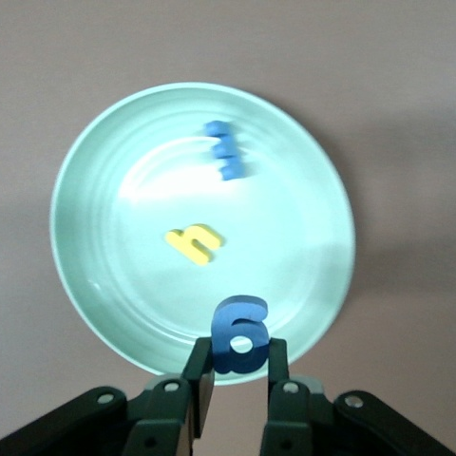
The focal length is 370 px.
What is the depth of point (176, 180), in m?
0.25
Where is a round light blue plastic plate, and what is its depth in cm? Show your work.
Location: (139, 178)
Edge pixels: (51, 239), (350, 211)
Apparent size = √((350 − 51)² + (239 − 211)²) = 300 px
True size ≈ 19.7 cm
Distance from the camera = focal length × true size / apparent size = 370 × 19.7 / 300 = 24.3 cm
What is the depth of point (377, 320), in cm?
26.0
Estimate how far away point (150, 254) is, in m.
0.26
